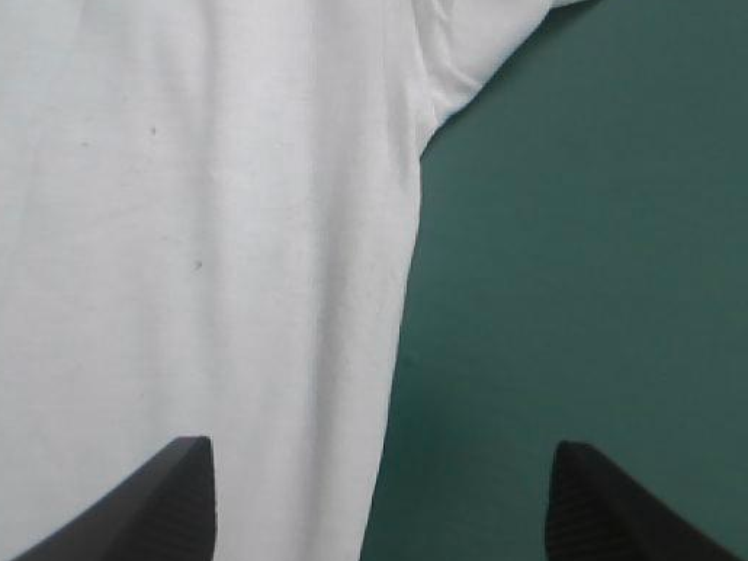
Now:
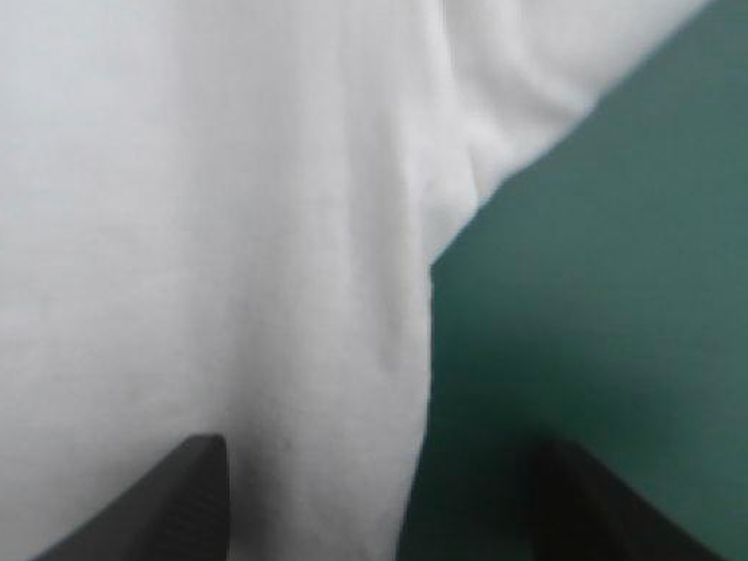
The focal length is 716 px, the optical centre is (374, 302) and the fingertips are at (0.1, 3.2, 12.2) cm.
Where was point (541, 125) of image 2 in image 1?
[461, 94]
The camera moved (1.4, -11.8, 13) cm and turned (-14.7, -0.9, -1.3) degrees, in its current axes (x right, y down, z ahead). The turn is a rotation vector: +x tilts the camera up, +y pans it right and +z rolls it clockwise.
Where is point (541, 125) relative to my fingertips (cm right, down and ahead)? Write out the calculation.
In image 1: (461, 94)
Lens distortion: small
Corrected for the turn = (461, 94) rotated by (14.7, 0.9, 1.3) degrees = (491, -125)
Disparity in y = -125 - 125 = -250 px
Pixels from centre = -125 - 302 = -427 px
Depth = (focal length × move down - pixels from centre × move ahead) / disparity = (716 × (-11.8) - (-427) × 13) / (-250) = (-8448.8 - (-5551)) / (-250) = -2897.8 / (-250) = 11.6 cm
Right of the camera = (x - centre x) × depth / focal length = (541 - 374) × 11.6 / 716 = 2.7 cm
Down from the camera = (y - centre y) × depth / focal length = (125 - 302) × 11.6 / 716 = -2.9 cm
Offset = (right, down, depth) - fingertips = (2.7, -2.9, 11.6) - (0.1, 3.2, 12.2) = (2.6, -6.1, -0.6) cm
Between the fingers? no
